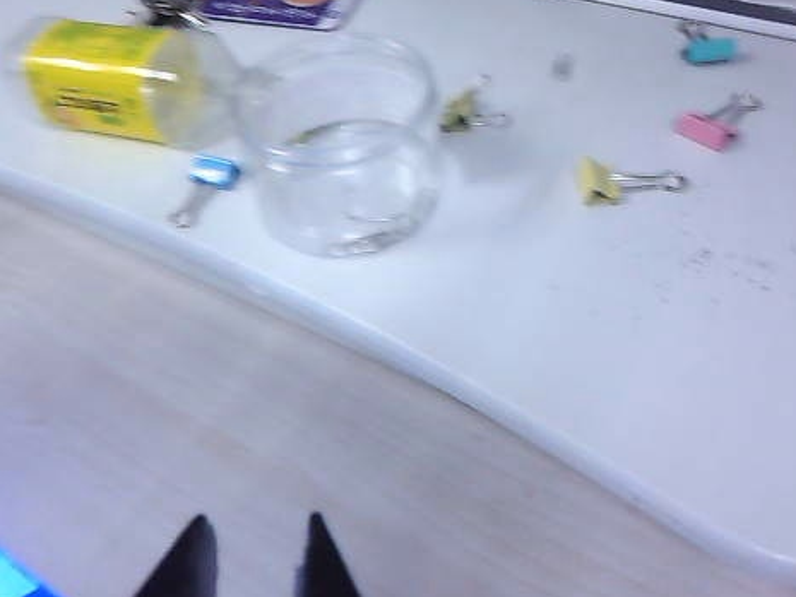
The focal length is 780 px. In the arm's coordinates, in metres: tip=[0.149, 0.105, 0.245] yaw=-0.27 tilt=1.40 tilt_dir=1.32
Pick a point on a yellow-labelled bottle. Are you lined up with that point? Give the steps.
Yellow-labelled bottle: at (106, 77)
Where the gripper would land, going straight down: below the picture
Error right in the picture ≈ -0.141 m
Error up in the picture ≈ 0.332 m
Picture right, in the arm's axes = (cos(yaw), sin(yaw)) = (cos(-0.27), sin(-0.27)) = (0.964, -0.267)
Picture up, in the arm's axes = (-sin(yaw), cos(yaw)) = (0.267, 0.964)
Move = error right × picture right + error up × picture up = -0.141 × (0.964, -0.267) + 0.332 × (0.267, 0.964) = (-0.047, 0.358) m
Target = tip + move = (0.149, 0.105) + (-0.047, 0.358) = (0.102, 0.463) m
Distance to move = √((-0.047)² + 0.358²) = 0.361 m
Lined up (within 0.02 m)? 0.361 ≥ 0.02, so no
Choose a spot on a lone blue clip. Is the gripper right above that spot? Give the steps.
Lone blue clip: at (211, 173)
Where the gripper would land, going straight down: below the picture
Error right in the picture ≈ -0.086 m
Error up in the picture ≈ 0.295 m
Picture right, in the arm's axes = (cos(yaw), sin(yaw)) = (cos(-0.27), sin(-0.27)) = (0.964, -0.267)
Picture up, in the arm's axes = (-sin(yaw), cos(yaw)) = (0.267, 0.964)
Move = error right × picture right + error up × picture up = -0.086 × (0.964, -0.267) + 0.295 × (0.267, 0.964) = (-0.004, 0.307) m
Target = tip + move = (0.149, 0.105) + (-0.004, 0.307) = (0.145, 0.412) m
Distance to move = √((-0.004)² + 0.307²) = 0.307 m
Lined up (within 0.02 m)? 0.307 ≥ 0.02, so no
